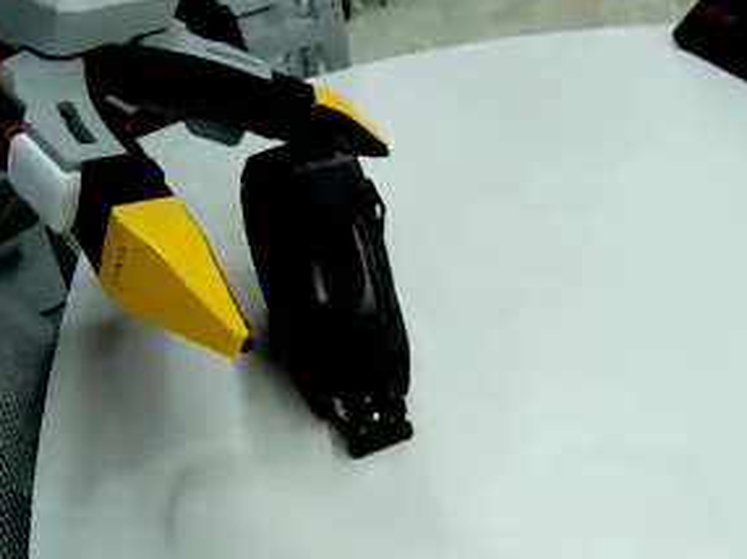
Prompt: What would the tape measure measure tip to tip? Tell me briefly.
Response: My estimate is 11.4 centimetres.

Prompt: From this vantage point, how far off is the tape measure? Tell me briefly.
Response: Around 18.4 centimetres.

